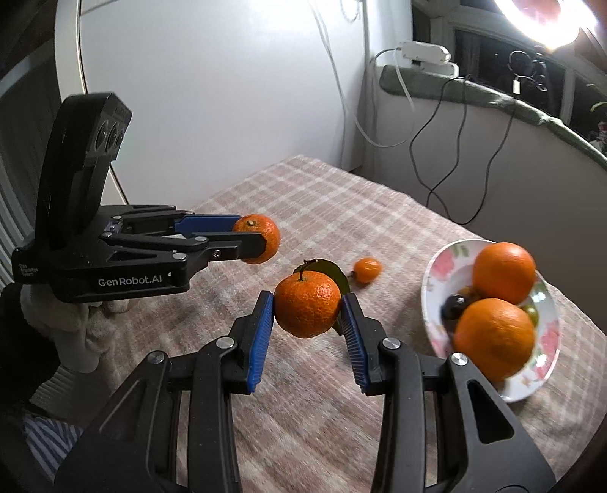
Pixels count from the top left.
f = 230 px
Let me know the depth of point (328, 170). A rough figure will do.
16 in.

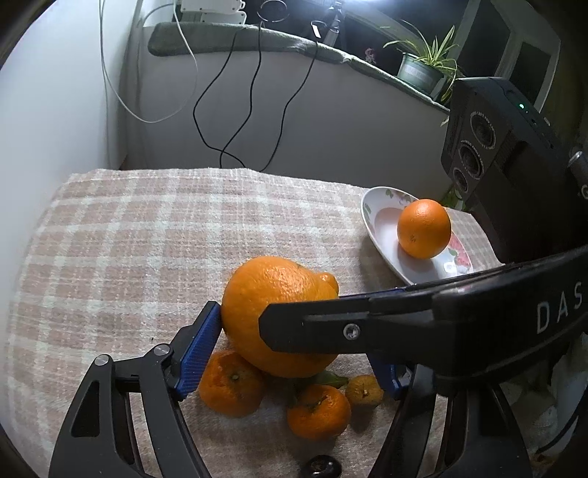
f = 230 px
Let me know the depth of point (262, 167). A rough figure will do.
22 in.

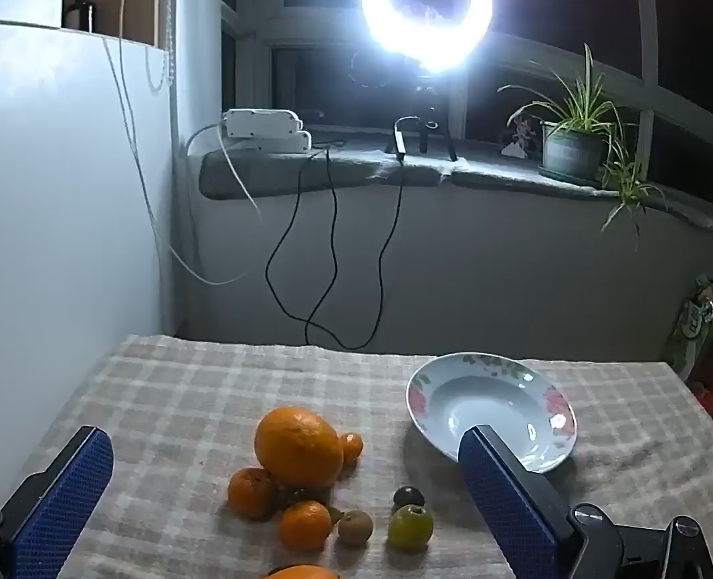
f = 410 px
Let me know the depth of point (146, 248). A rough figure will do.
23 in.

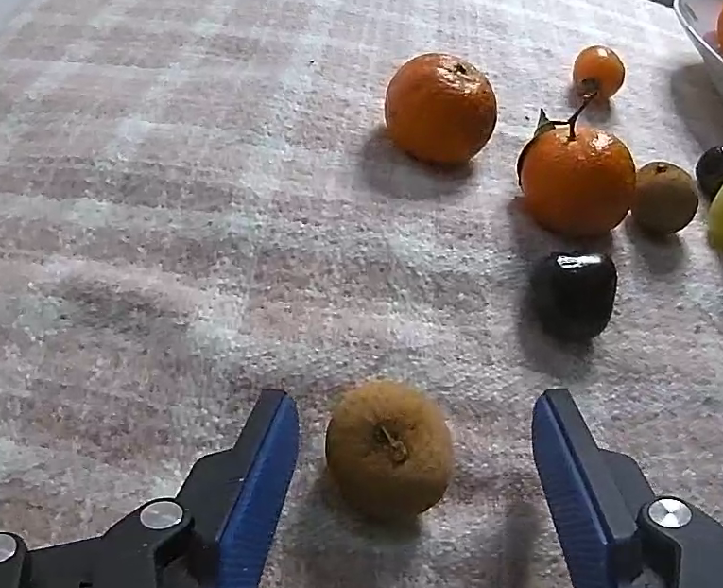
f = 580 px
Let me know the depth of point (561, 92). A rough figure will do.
9 in.

